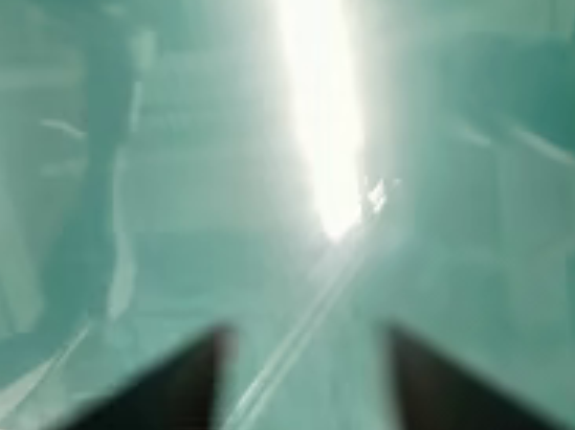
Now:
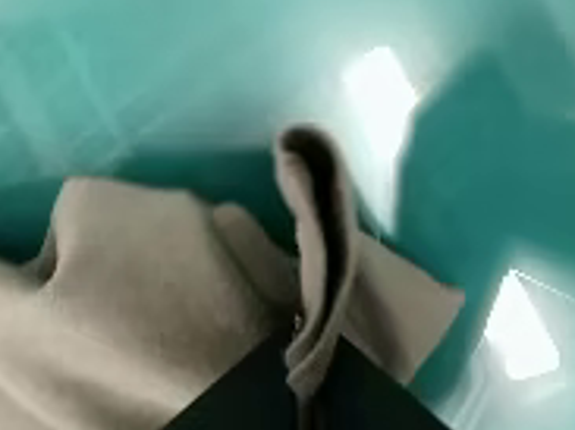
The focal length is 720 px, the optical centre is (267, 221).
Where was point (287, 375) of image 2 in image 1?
on the gripper
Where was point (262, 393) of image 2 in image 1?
on the gripper
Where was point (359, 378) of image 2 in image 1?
on the gripper
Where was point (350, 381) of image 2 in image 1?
on the gripper
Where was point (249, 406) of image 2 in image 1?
on the gripper
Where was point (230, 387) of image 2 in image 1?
on the gripper
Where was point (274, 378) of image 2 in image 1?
on the gripper
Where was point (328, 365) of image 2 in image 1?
on the gripper
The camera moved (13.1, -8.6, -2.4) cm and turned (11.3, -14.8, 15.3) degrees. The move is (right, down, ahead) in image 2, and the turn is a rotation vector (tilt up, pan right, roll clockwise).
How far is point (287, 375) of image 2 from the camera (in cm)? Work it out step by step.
In image 1: it moves with the camera, so can't triangulate
Depth by eye ≈ 13.5 cm
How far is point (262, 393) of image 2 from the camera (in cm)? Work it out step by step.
In image 1: it moves with the camera, so can't triangulate
Depth by eye ≈ 12.5 cm
